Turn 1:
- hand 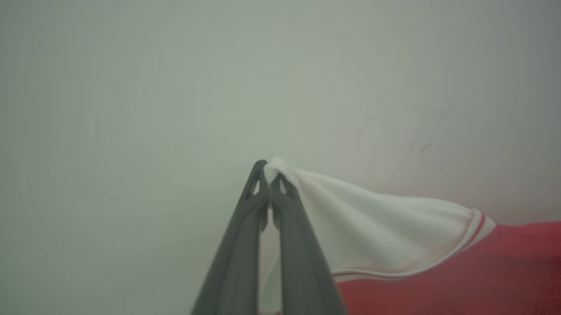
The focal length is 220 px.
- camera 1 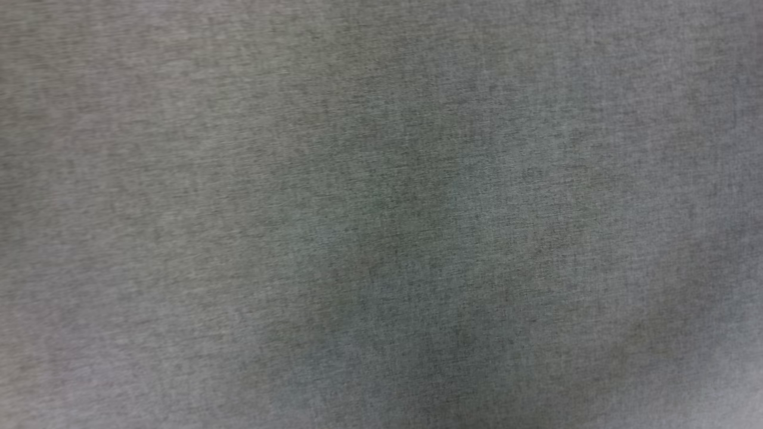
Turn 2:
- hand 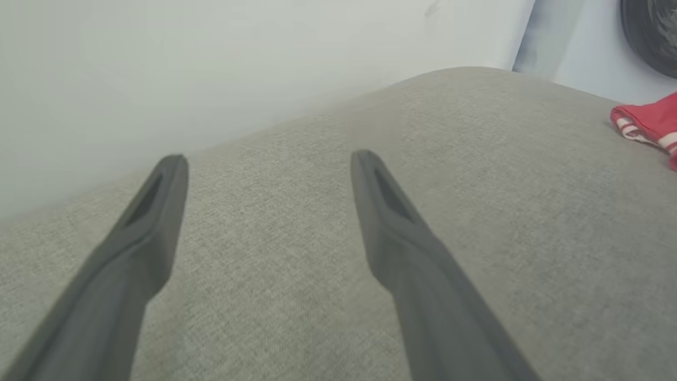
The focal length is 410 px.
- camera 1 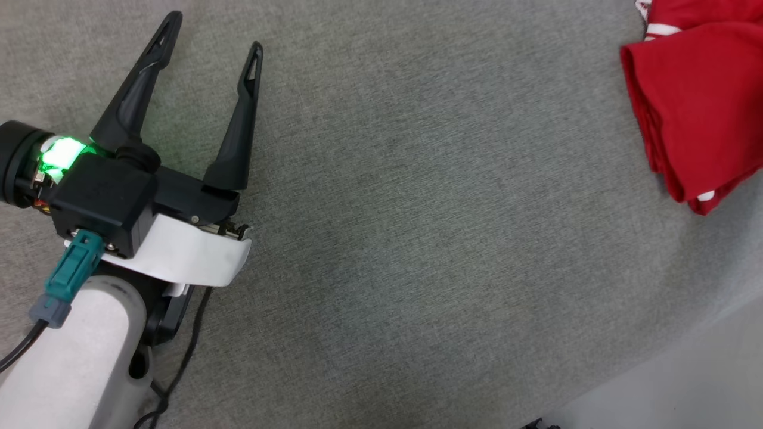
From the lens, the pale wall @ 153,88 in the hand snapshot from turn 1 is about 0.165 m away.
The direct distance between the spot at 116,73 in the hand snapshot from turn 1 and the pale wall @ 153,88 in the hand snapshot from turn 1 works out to 0.030 m.
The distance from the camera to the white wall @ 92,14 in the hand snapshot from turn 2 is 0.311 m.
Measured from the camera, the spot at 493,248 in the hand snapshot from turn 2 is 0.222 m away.
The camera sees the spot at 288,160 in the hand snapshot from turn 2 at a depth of 0.283 m.
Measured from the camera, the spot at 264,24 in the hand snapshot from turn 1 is 0.173 m away.
